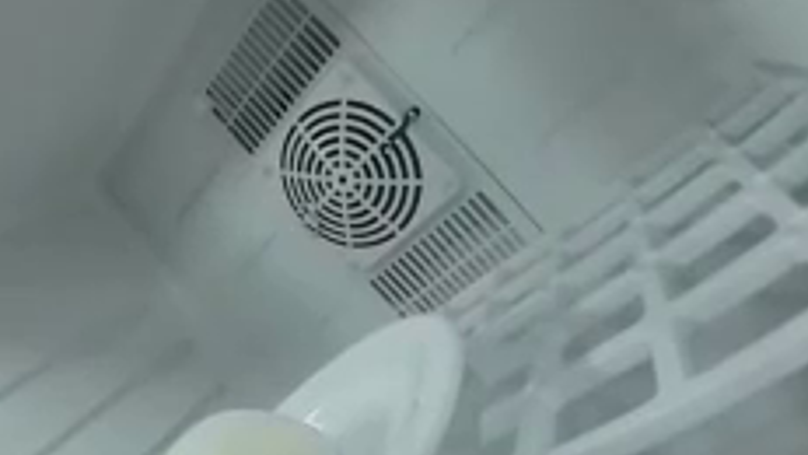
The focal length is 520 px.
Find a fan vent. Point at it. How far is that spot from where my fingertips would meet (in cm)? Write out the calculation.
Where the fingertips would meet: at (329, 454), depth ≈ 10.7 cm
Fan vent: at (341, 162), depth ≈ 26.7 cm
Forward = object depth − fingertip depth = 26.7 − 10.7 = 16.0 cm
Right of the fingertips ≈ -0.4 cm
Down from the fingertips ≈ -7.5 cm
Total distance = √(forward² + right² + down²) = √(16.0² + (-0.4)² + (-7.5)²) = 17.7 cm
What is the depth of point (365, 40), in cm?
25.2
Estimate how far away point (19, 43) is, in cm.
20.3
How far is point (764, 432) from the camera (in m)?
0.22
